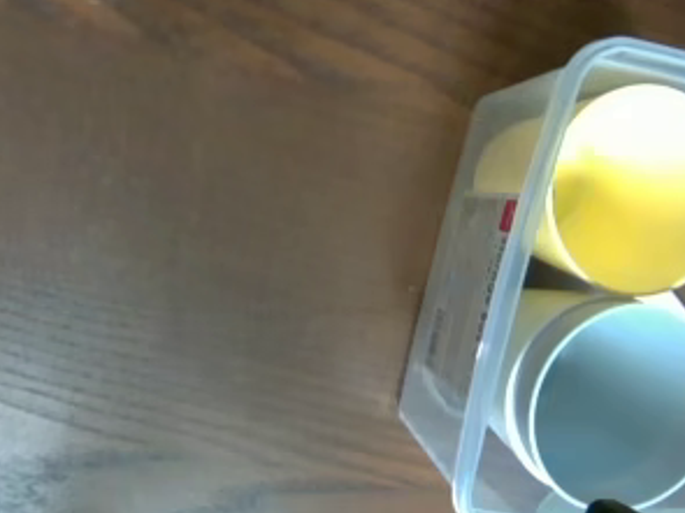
Please tell me the depth of the surface at <19, 314> as seen from the camera. 32.2 cm
Please tell me the depth of the surface at <3, 423> as seen from the camera. 32.6 cm
Please tell me the depth of the surface at <516, 386> as seen from the camera. 28.3 cm
